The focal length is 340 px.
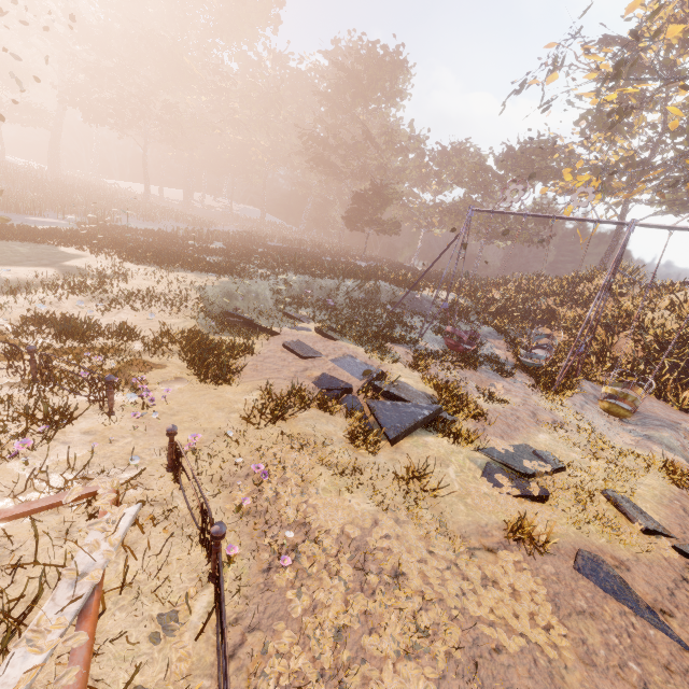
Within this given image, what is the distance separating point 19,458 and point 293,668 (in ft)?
15.5

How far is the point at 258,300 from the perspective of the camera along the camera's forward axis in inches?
632

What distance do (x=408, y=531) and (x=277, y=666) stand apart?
7.94 ft

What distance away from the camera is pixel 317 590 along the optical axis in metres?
3.86

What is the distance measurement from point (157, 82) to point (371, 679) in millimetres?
58470

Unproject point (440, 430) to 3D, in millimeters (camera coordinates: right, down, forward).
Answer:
(2246, 1995, 8031)

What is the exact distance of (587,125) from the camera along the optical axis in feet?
109

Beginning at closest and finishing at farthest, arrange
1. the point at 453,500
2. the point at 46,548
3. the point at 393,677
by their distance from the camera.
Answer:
the point at 393,677 < the point at 46,548 < the point at 453,500

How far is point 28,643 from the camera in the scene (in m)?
2.44

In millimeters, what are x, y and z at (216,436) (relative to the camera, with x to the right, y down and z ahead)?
(-2273, 1640, 6137)

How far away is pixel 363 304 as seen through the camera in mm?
20438

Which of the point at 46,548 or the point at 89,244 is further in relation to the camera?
the point at 89,244

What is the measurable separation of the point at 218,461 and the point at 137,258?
15320 millimetres

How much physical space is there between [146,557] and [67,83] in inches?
2527

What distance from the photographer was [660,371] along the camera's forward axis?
1401 cm

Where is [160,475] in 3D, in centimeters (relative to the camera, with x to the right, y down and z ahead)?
(-267, 190, 501)

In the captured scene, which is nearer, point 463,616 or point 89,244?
point 463,616

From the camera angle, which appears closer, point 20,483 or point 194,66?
point 20,483

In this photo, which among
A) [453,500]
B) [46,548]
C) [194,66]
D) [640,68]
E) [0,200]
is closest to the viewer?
[46,548]

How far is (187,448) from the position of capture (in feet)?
17.6

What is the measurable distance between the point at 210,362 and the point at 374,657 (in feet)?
23.1

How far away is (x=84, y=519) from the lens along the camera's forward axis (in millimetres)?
4215

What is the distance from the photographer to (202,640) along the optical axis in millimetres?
3262
